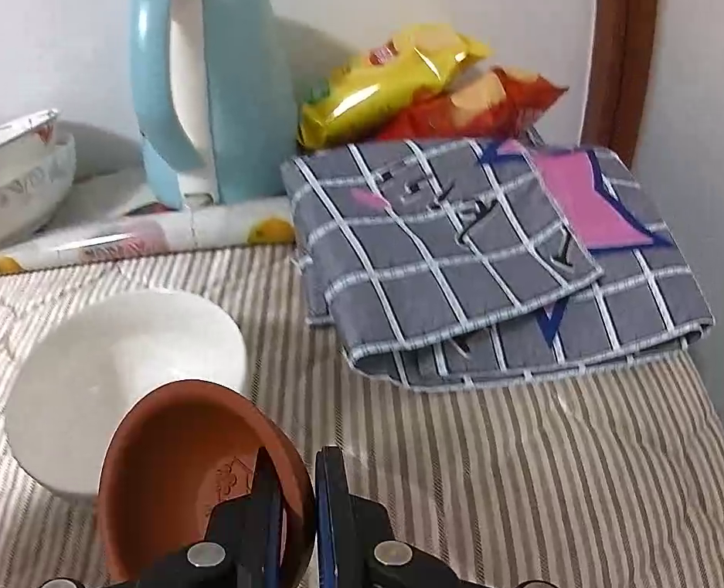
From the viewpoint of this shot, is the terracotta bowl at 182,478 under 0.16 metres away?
yes
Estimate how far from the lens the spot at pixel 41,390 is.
approx. 0.198 metres
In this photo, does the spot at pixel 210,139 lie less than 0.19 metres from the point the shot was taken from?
no
